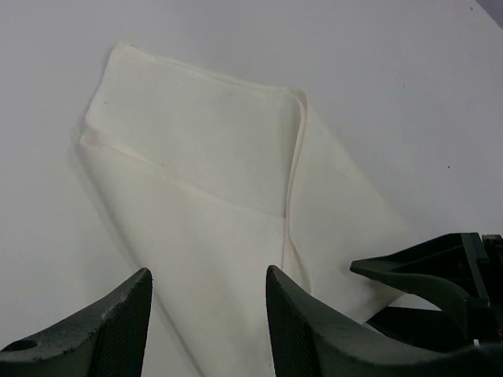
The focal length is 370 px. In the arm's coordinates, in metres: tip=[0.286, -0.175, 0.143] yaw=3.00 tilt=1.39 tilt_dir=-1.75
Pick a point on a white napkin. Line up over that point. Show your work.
White napkin: pixel (224, 179)
Where the gripper would land: (165, 344)
Gap right in the picture ≈ 0.045 m
Gap up in the picture ≈ 0.145 m
Picture right, in the arm's axes = (cos(yaw), sin(yaw)) = (cos(3.00), sin(3.00)) = (-0.990, 0.141)
Picture up, in the arm's axes = (-sin(yaw), cos(yaw)) = (-0.141, -0.990)
Move = gap right × picture right + gap up × picture up = 0.045 × (-0.990, 0.141) + 0.145 × (-0.141, -0.990) = (-0.065, -0.137) m
Target = tip + move = (0.286, -0.175) + (-0.065, -0.137) = (0.221, -0.312) m
Distance to move = √((-0.065)² + (-0.137)²) = 0.152 m
Lined up before moving (within 0.02 m)? 0.152 ≥ 0.02, so no
